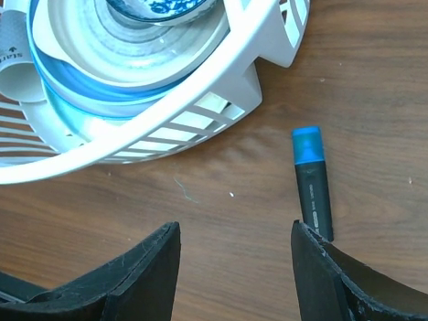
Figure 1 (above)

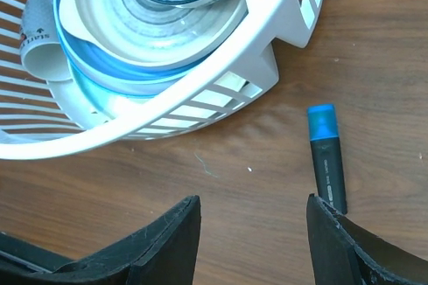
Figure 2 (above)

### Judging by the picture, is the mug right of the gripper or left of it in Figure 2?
left

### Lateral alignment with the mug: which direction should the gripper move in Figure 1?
left

